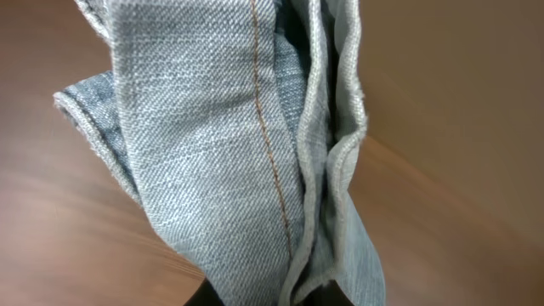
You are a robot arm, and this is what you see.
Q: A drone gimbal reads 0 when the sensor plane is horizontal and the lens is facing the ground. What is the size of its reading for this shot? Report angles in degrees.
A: 26
